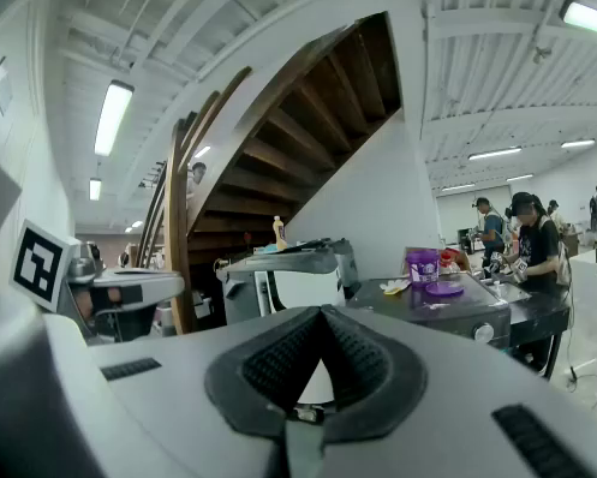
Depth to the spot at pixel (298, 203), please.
2256 mm
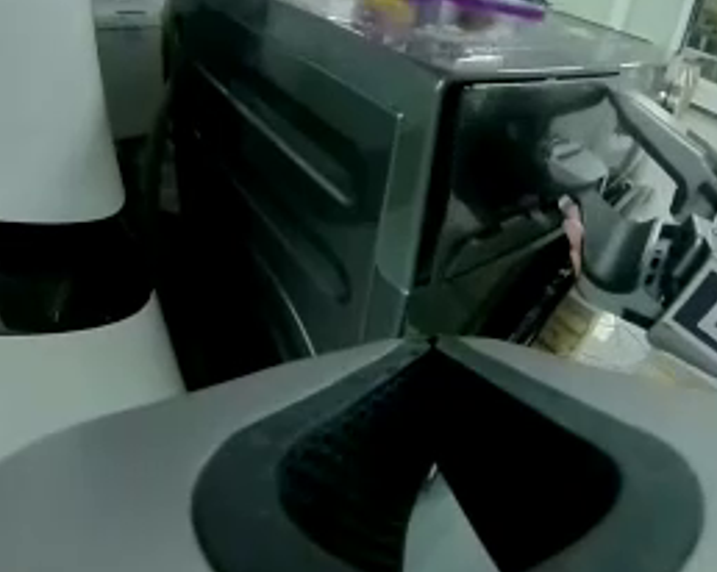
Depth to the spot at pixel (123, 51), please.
853 mm
